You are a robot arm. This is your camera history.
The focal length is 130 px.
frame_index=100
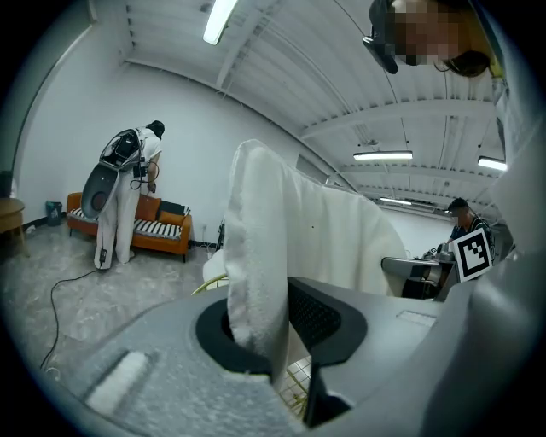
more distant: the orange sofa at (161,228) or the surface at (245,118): The surface at (245,118)
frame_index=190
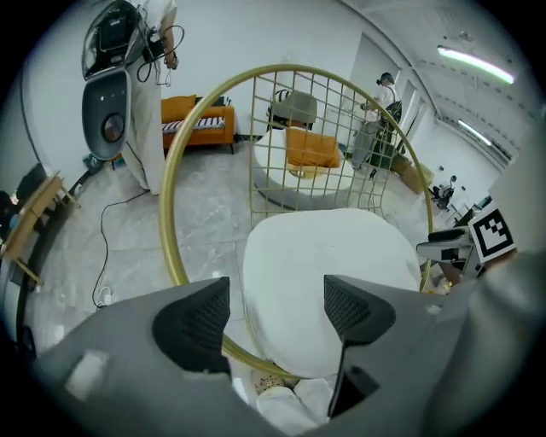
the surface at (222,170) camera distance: 1.21 meters
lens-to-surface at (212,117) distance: 1.34 meters
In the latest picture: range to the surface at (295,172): 0.99 meters
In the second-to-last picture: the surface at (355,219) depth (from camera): 0.17 meters
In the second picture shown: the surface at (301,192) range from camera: 0.88 meters
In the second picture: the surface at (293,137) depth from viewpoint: 1.07 meters
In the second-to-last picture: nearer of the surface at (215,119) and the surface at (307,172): The surface at (215,119)
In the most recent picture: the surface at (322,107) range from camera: 1.79 meters
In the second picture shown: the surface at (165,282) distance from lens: 0.48 meters
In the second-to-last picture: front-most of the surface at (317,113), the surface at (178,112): The surface at (178,112)
